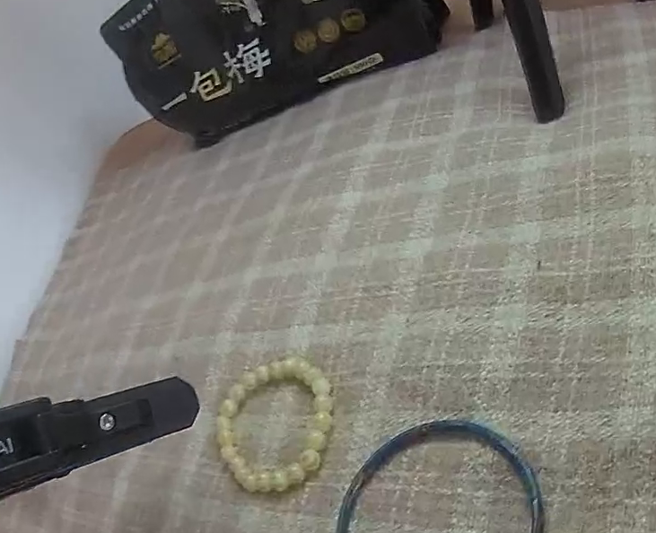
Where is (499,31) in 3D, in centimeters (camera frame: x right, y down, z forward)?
(9.8, -16.0, 33.0)

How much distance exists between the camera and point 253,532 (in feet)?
0.630

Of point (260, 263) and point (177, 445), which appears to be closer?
point (177, 445)

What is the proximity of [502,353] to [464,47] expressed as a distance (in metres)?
0.239

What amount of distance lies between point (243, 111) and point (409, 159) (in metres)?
0.195

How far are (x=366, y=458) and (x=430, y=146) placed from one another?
16.4 centimetres

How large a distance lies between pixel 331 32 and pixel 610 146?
0.219 metres

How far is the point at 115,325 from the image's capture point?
36.2 cm

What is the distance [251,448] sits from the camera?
8.62 inches

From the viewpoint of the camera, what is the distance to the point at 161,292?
0.346m

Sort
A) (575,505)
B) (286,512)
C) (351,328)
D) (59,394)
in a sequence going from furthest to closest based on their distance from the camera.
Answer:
(59,394) > (351,328) > (286,512) > (575,505)

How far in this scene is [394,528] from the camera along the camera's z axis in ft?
0.522

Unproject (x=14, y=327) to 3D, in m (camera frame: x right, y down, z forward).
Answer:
(-0.325, 0.035, 0.504)

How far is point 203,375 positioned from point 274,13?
251 millimetres

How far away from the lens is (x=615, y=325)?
0.158 metres

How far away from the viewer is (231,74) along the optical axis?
0.403 m

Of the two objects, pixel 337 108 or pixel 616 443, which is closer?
pixel 616 443

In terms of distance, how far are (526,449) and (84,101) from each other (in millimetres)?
625

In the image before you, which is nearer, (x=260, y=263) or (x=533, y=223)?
(x=533, y=223)

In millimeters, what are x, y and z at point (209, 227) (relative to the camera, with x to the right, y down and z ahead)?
(-78, -28, 359)

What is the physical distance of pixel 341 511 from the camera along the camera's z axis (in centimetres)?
17.2

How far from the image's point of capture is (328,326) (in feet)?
0.770

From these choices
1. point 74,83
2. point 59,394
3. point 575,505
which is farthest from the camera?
point 74,83
